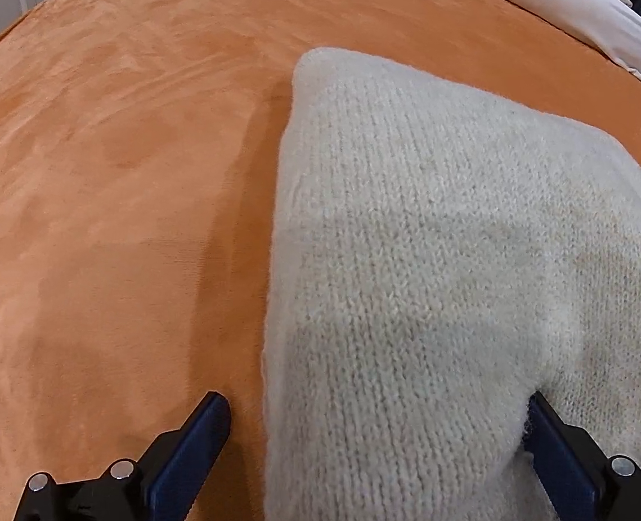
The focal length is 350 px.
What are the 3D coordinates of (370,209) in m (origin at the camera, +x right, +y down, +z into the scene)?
(0.014, -0.015, 0.099)

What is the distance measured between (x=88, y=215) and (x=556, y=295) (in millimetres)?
202

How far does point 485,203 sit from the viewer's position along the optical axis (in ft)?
0.35

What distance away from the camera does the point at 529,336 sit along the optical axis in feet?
0.30

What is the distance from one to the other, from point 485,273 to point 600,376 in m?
0.06

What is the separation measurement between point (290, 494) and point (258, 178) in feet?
0.43

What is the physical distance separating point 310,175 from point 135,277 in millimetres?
82

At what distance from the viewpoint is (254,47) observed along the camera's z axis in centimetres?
22.7

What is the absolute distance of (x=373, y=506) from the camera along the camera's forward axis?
0.212 feet

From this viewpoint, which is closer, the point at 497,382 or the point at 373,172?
the point at 497,382

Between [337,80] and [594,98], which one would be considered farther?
[594,98]

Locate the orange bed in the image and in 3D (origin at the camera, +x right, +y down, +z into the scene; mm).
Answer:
(87,201), at (-117, -32, 145)

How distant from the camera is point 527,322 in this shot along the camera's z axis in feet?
0.31

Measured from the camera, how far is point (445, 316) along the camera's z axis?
0.286ft

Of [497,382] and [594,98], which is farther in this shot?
[594,98]

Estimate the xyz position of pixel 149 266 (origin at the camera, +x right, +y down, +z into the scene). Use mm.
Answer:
(-71, 1, 132)

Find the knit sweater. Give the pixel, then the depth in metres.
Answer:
(453,257), 0.095 metres

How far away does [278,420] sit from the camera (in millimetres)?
82

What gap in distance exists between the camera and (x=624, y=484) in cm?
4.1
